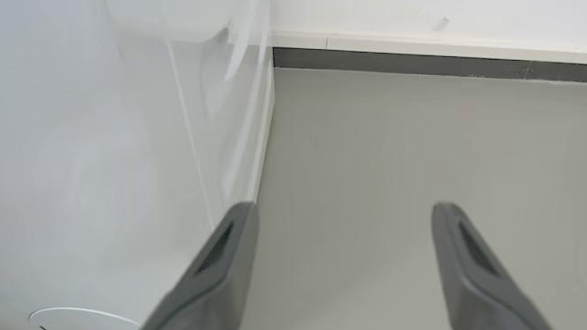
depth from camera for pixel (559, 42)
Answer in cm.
80.7 cm.
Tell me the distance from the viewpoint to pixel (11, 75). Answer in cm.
21.8 cm.
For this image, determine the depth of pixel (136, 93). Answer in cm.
22.8 cm.
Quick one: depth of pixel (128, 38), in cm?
21.7 cm.
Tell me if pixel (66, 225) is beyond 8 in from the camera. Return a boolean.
True
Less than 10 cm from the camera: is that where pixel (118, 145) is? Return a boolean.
False
